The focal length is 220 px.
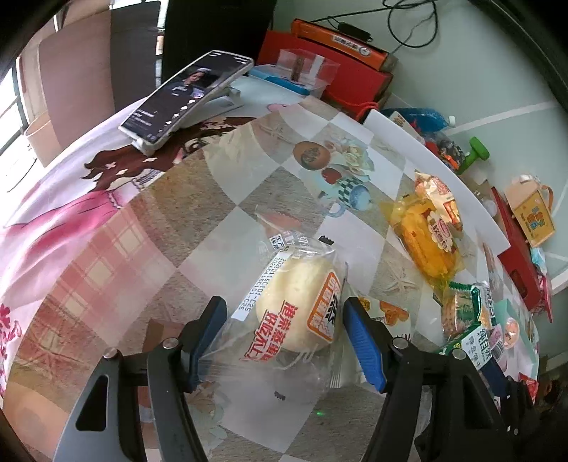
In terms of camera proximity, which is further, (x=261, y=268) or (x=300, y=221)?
(x=300, y=221)

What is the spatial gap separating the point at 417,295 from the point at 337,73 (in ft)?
1.512

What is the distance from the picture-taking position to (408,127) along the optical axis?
1.233 ft

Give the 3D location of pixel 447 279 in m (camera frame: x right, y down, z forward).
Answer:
(0.160, 0.034, 0.167)

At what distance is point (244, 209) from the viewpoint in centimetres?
16.5

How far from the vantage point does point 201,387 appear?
104 millimetres

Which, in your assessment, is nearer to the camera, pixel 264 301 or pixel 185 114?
pixel 264 301

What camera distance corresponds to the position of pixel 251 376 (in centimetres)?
11.6

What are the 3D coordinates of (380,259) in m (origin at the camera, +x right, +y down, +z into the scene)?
(0.088, 0.014, 0.185)

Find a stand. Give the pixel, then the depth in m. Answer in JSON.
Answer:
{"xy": [223, 94], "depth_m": 0.233}

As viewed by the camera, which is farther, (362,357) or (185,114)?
(185,114)

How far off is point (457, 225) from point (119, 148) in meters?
0.390

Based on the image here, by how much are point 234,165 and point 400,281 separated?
0.180m

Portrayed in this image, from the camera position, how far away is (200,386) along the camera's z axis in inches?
4.09

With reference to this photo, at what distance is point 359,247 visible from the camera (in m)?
0.183

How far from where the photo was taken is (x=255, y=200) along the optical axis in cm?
17.3

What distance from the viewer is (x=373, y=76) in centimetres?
33.0

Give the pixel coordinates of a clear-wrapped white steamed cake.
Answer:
(298, 303)

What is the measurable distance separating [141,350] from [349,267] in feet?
0.533
